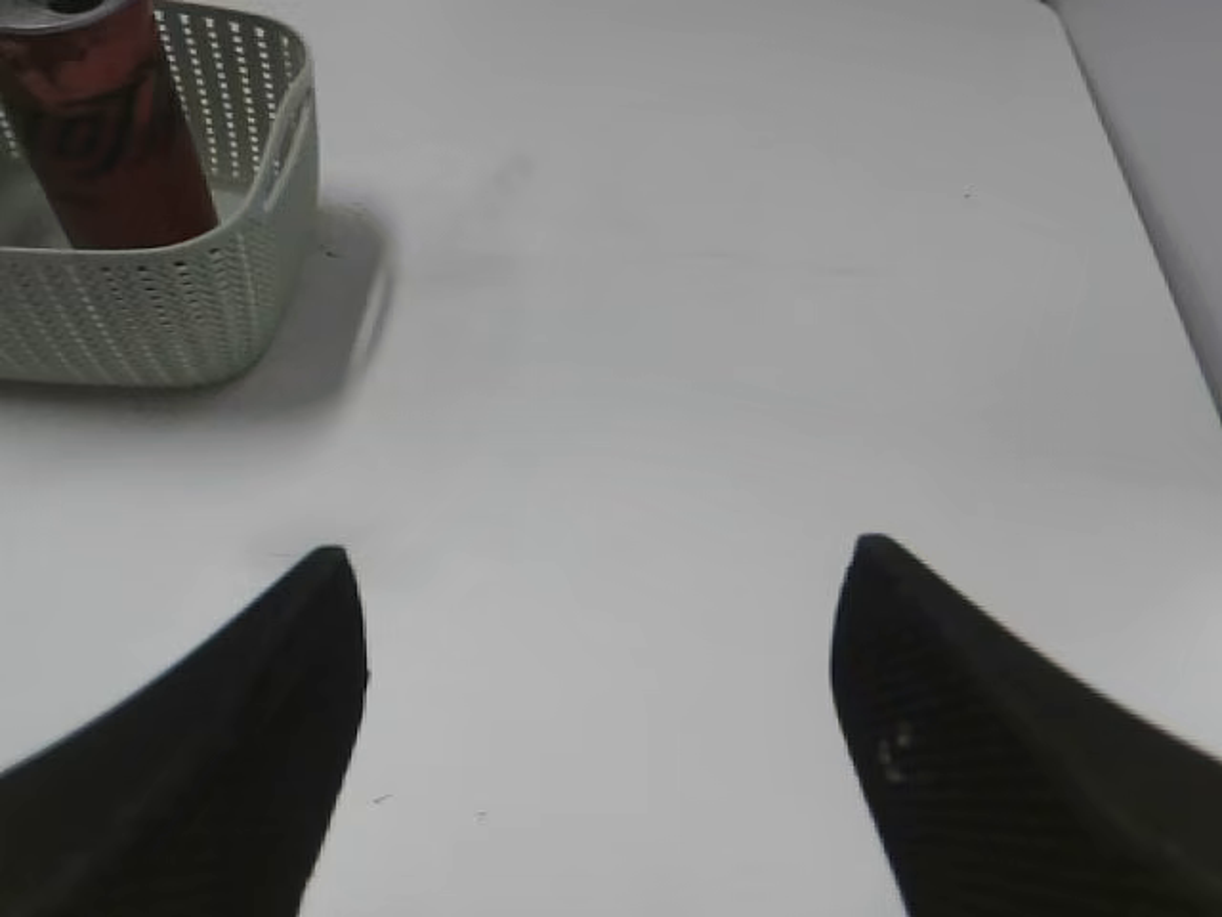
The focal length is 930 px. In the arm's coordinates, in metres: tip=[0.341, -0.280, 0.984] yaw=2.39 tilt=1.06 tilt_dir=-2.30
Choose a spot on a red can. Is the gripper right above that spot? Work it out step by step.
Red can: pixel (86, 86)
Spot straight below the gripper: (623, 898)
Gap right in the image ~ -0.167 m
Gap up in the image ~ 0.223 m
Image right, in the arm's axes = (cos(yaw), sin(yaw)) = (cos(2.39), sin(2.39)) = (-0.731, 0.683)
Image up, in the arm's axes = (-sin(yaw), cos(yaw)) = (-0.683, -0.731)
Move = gap right * image right + gap up * image up = -0.167 * (-0.731, 0.683) + 0.223 * (-0.683, -0.731) = (-0.030, -0.277) m
New position = tip + move = (0.341, -0.280) + (-0.030, -0.277) = (0.311, -0.557) m
Length of the move = sqrt((-0.030)**2 + (-0.277)**2) = 0.279 m
Lined up (within 0.02 m)? 0.279 >= 0.02, so no
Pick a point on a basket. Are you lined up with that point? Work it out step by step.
Basket: pixel (184, 314)
Spot straight below the gripper: (623, 898)
Gap right in the image ~ -0.152 m
Gap up in the image ~ 0.183 m
Image right, in the arm's axes = (cos(yaw), sin(yaw)) = (cos(2.39), sin(2.39)) = (-0.731, 0.683)
Image up, in the arm's axes = (-sin(yaw), cos(yaw)) = (-0.683, -0.731)
Move = gap right * image right + gap up * image up = -0.152 * (-0.731, 0.683) + 0.183 * (-0.683, -0.731) = (-0.014, -0.238) m
New position = tip + move = (0.341, -0.280) + (-0.014, -0.238) = (0.327, -0.518) m
Length of the move = sqrt((-0.014)**2 + (-0.238)**2) = 0.238 m
Lined up (within 0.02 m)? 0.238 >= 0.02, so no
